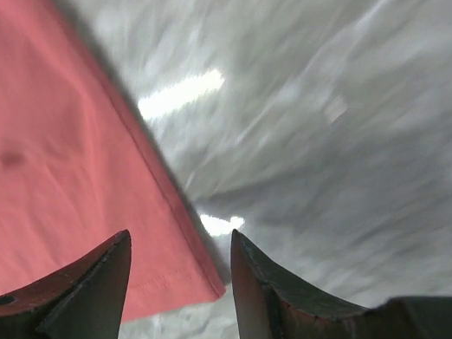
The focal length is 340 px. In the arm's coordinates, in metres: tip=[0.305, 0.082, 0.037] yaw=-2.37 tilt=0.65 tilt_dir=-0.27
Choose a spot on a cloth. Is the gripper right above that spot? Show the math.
Cloth: pixel (33, 164)
Going straight down, the gripper lands at: (201, 217)
Gap right in the picture ≈ -0.104 m
Gap up in the picture ≈ 0.020 m
Picture right, in the arm's axes = (cos(yaw), sin(yaw)) = (cos(-2.37), sin(-2.37)) = (-0.717, -0.697)
Picture up, in the arm's axes = (-sin(yaw), cos(yaw)) = (0.697, -0.717)
Move = gap right × picture right + gap up × picture up = -0.104 × (-0.717, -0.697) + 0.020 × (0.697, -0.717) = (0.089, 0.058) m
New position = tip + move = (0.305, 0.082) + (0.089, 0.058) = (0.394, 0.140) m
Length of the move = √(0.089² + 0.058²) = 0.106 m
Lined up (within 0.02 m)? 0.106 ≥ 0.02, so no
